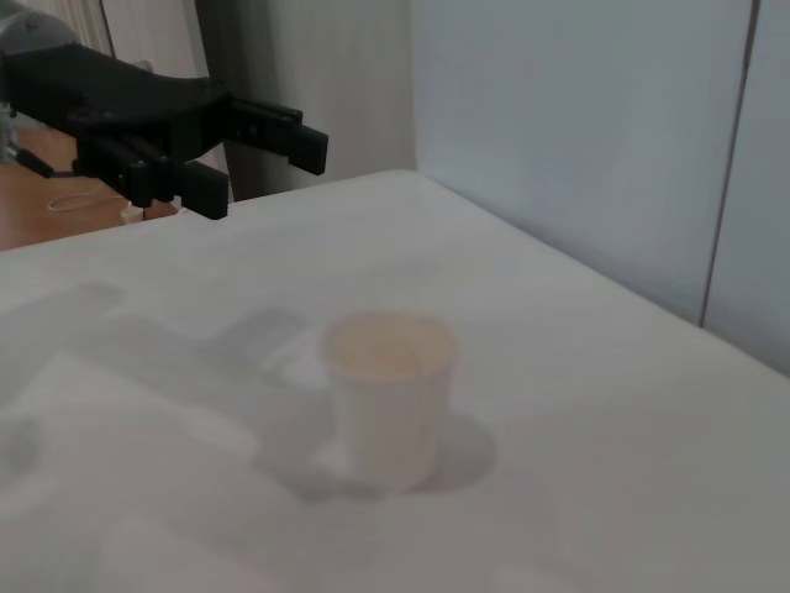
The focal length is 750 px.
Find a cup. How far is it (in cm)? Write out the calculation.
Position in the image: (388, 358)
Edge pixels: (390, 311), (390, 491)
Apparent size = 491 - 311 = 180 px
Physical size ≈ 10.0 cm
Distance = focal length * physical size / apparent size = 750 * 10.0 / 180 = 41.7 cm
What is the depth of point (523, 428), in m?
0.464
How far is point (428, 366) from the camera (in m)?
0.413
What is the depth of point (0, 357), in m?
0.553
